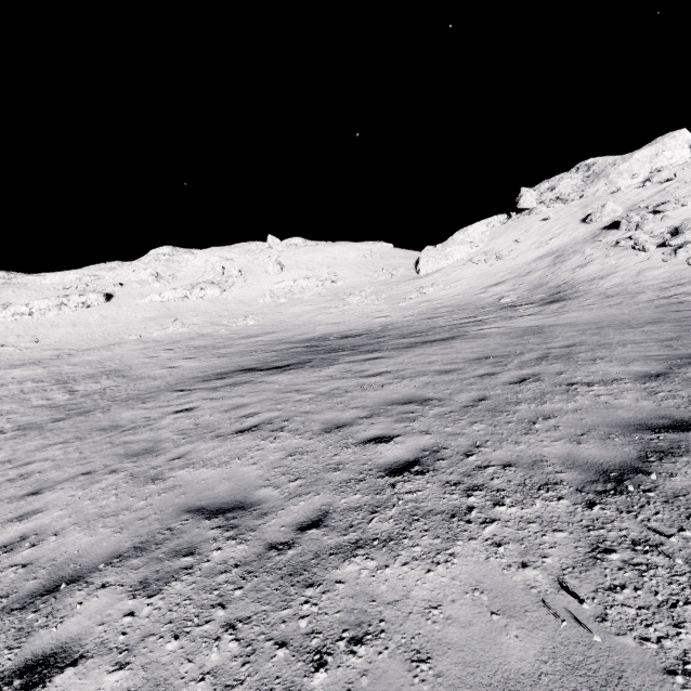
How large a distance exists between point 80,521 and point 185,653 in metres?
3.59

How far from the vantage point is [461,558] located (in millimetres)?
2832

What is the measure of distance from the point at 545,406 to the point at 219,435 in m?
6.28

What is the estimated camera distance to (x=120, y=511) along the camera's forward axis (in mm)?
4973

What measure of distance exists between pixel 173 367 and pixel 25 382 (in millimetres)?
10572

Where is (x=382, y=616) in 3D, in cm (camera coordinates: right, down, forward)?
(27, 193, 246)

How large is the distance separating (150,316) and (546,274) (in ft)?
147

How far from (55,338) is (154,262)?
26849mm

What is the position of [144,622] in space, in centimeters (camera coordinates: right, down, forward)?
(-166, 229, 287)

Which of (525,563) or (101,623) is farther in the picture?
(101,623)

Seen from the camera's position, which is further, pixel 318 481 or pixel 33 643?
pixel 318 481

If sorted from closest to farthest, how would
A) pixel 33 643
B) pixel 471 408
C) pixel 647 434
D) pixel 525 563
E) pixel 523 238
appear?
pixel 525 563 < pixel 33 643 < pixel 647 434 < pixel 471 408 < pixel 523 238

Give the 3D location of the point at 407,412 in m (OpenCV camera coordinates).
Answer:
(1.18, 1.26, 6.55)

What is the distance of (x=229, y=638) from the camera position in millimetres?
2547

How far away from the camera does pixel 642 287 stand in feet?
69.5

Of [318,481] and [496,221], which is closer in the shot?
[318,481]

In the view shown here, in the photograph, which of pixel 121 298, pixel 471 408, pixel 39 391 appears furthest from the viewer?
pixel 121 298

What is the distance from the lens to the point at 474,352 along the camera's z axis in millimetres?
11218

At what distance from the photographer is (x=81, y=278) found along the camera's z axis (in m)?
56.8

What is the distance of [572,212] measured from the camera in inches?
1626

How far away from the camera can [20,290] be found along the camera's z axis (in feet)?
165

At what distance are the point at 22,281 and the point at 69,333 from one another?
26.4 metres

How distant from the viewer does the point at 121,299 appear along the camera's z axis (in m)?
49.1
